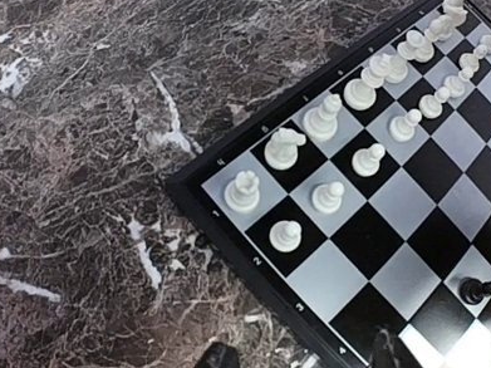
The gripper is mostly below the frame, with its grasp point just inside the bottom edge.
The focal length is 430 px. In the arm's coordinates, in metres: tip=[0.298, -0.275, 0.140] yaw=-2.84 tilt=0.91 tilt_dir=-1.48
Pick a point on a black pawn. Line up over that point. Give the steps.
Black pawn: pixel (474, 290)
Where the gripper would land: (242, 344)
Gap right in the image ≈ 0.129 m
Gap up in the image ≈ 0.023 m
Image right, in the arm's axes = (cos(yaw), sin(yaw)) = (cos(-2.84), sin(-2.84)) = (-0.955, -0.297)
Image up, in the arm's axes = (-sin(yaw), cos(yaw)) = (0.297, -0.955)
Move = gap right · image right + gap up · image up = 0.129 · (-0.955, -0.297) + 0.023 · (0.297, -0.955) = (-0.116, -0.060) m
New position = tip + move = (0.298, -0.275) + (-0.116, -0.060) = (0.182, -0.335) m
Distance to move = √((-0.116)² + (-0.060)²) = 0.131 m
Lined up before moving (within 0.02 m)? 0.131 ≥ 0.02, so no
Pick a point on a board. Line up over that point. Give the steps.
Board: pixel (460, 197)
Where the gripper would land: (242, 344)
Gap right in the image ≈ 0.128 m
Gap up in the image ≈ 0.081 m
Image right, in the arm's axes = (cos(yaw), sin(yaw)) = (cos(-2.84), sin(-2.84)) = (-0.955, -0.297)
Image up, in the arm's axes = (-sin(yaw), cos(yaw)) = (0.297, -0.955)
Move = gap right · image right + gap up · image up = 0.128 · (-0.955, -0.297) + 0.081 · (0.297, -0.955) = (-0.098, -0.115) m
New position = tip + move = (0.298, -0.275) + (-0.098, -0.115) = (0.200, -0.390) m
Distance to move = √((-0.098)² + (-0.115)²) = 0.151 m
Lined up before moving (within 0.02 m)? 0.151 ≥ 0.02, so no
